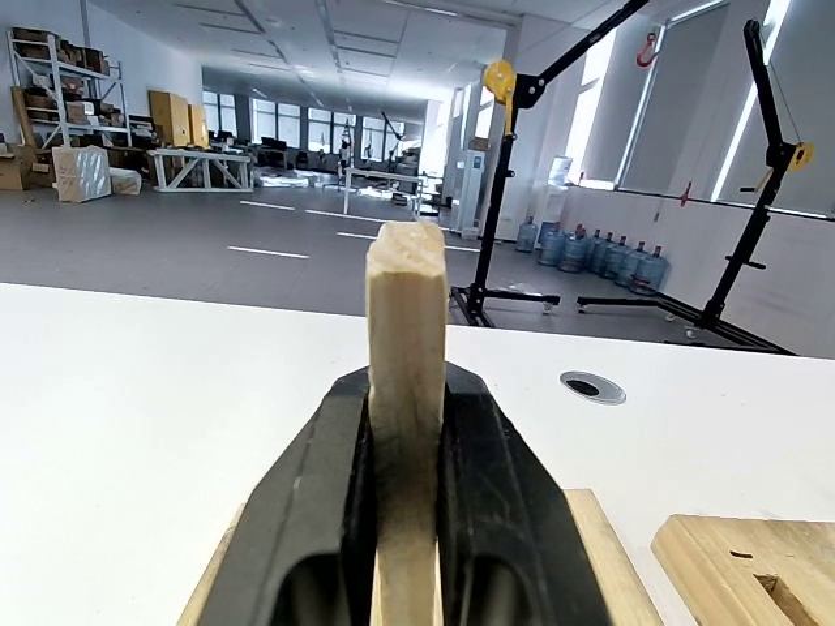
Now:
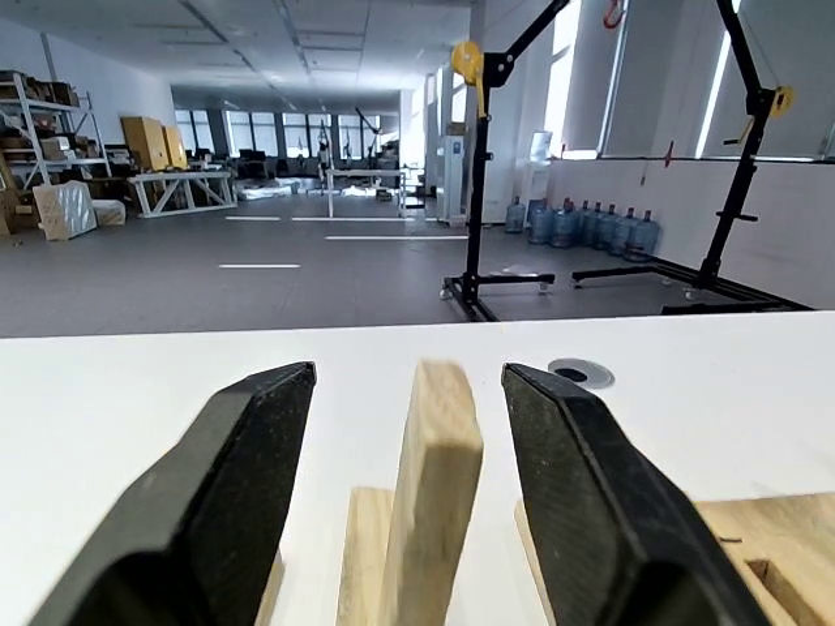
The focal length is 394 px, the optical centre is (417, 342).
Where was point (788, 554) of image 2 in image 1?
[797, 574]
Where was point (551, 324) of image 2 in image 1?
[562, 337]
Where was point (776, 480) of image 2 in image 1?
[780, 510]
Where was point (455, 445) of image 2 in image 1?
moved
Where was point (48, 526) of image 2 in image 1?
[50, 467]
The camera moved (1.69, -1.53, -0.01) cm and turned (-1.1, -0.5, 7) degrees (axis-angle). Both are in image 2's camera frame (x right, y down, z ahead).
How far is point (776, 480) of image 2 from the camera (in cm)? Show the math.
Same point in image 1: (780, 510)
Lens distortion: small
With the camera's turn undone = (780, 510) rotated by (1.1, 0.5, -7) degrees = (801, 457)
Disparity in x = 801 - 776 = 25 px
Pixels from centre = 801 - 417 = 384 px
Depth = (focal length * move right - pixels from centre * move ahead) / disparity = (394 * 1.69 - 384 * (-0.01)) / 25 = (665.86 - (-3.84)) / 25 = 669.7 / 25 = 26.8 cm
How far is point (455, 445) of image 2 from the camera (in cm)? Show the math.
Same point in image 1: it moved, so can't triangulate
Estimated depth: about 8.1 cm
